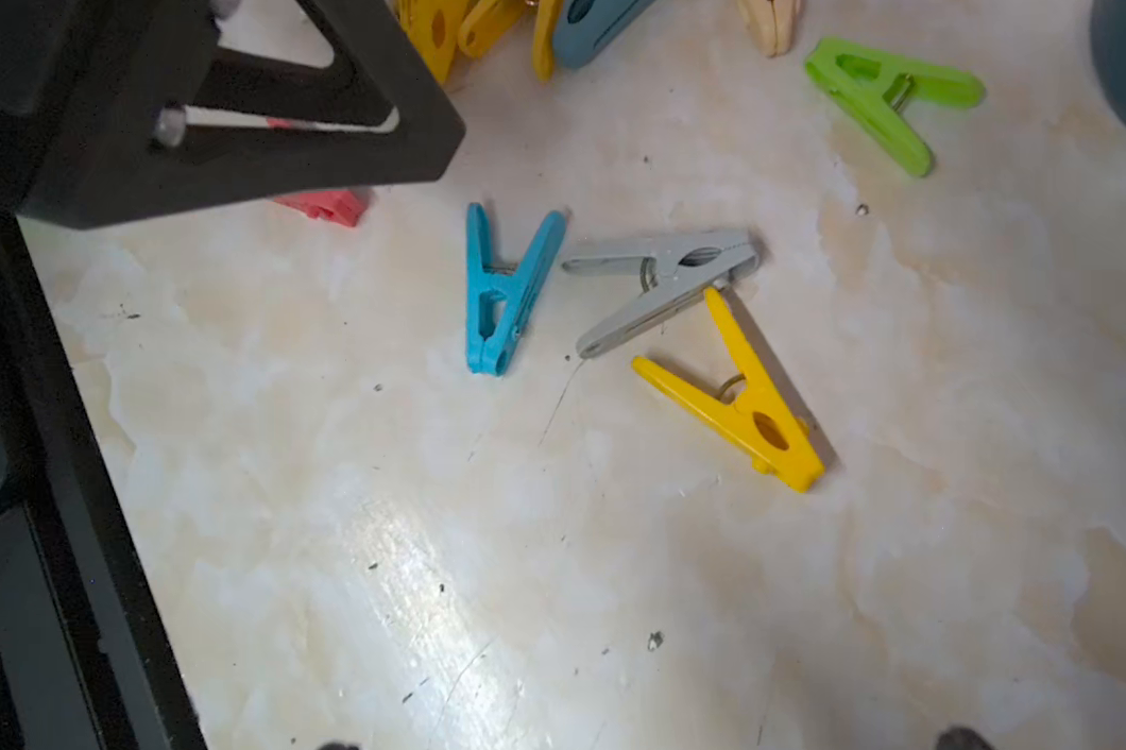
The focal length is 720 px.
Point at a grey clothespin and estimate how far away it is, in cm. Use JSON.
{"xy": [677, 261], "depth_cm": 20.9}
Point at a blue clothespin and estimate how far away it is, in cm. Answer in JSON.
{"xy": [499, 293], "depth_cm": 21.1}
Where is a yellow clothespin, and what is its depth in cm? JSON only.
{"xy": [754, 421], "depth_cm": 18.7}
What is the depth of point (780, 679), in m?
0.179
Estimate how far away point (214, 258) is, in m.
0.239
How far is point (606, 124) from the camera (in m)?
0.229
